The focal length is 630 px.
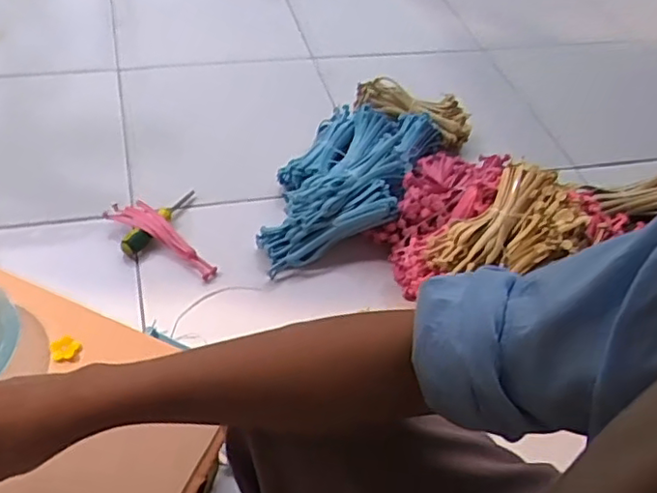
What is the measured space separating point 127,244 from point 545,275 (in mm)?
672

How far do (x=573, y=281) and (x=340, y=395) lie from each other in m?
0.14

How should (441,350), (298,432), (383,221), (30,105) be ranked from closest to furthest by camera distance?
(441,350)
(298,432)
(383,221)
(30,105)

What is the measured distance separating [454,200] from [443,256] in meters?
0.13

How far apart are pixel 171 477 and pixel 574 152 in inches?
55.69

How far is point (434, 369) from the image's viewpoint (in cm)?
33.3

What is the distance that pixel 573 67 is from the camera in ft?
4.66

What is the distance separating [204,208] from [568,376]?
717 millimetres

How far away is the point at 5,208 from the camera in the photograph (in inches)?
73.67

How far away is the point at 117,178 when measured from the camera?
1878mm

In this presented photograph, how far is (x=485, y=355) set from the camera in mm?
318

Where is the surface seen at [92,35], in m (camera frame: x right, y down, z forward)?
(-0.535, -0.479, 1.390)

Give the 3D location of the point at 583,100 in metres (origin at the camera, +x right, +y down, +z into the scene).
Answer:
(0.592, -0.342, 1.505)

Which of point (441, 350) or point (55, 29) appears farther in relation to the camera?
point (55, 29)

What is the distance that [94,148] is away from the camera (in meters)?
1.76

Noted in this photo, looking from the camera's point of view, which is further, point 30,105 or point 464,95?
point 30,105

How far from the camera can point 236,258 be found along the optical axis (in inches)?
35.39

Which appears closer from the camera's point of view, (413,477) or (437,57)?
(413,477)

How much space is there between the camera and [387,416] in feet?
1.23

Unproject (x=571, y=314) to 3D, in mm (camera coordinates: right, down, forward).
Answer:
(108, 30, 288)

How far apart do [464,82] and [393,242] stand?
604 millimetres

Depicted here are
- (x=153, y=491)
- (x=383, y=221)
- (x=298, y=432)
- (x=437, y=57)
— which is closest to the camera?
(x=298, y=432)

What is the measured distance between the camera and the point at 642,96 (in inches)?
60.85
